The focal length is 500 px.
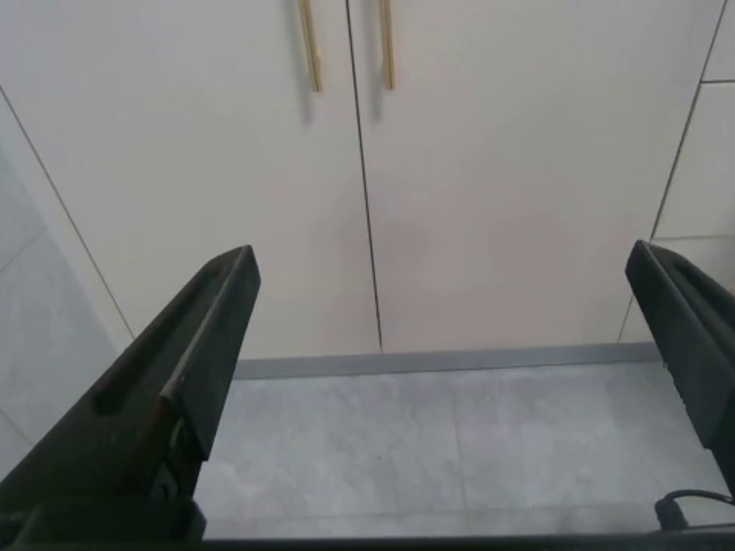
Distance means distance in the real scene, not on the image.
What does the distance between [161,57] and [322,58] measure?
0.580 ft

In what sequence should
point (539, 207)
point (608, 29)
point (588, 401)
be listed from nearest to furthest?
point (608, 29)
point (539, 207)
point (588, 401)

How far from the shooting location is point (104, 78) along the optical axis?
0.59 m

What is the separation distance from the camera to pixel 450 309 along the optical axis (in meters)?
0.81

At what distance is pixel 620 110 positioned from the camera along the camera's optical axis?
594 mm

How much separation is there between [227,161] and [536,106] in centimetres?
39.1

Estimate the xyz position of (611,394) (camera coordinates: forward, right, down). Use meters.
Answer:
(0.893, 0.456, 0.221)

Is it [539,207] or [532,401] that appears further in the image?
[532,401]

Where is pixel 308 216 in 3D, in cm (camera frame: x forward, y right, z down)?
(70.1, -8.0, -8.2)

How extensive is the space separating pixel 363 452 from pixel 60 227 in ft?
1.88

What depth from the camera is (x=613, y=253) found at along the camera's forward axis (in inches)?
28.69

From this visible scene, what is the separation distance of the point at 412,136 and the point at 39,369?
0.57m

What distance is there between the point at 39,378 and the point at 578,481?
2.644ft

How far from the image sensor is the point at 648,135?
2.007ft

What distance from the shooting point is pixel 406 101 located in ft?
1.96

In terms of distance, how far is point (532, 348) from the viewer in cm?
92.6

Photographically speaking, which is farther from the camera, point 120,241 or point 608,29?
point 120,241

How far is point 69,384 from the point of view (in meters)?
0.73

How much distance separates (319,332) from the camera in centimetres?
85.1

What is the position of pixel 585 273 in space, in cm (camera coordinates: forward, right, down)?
(75.5, 34.1, -0.4)

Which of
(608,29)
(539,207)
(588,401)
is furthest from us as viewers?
(588,401)

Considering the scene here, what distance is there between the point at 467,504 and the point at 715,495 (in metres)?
0.39

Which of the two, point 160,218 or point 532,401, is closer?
point 160,218
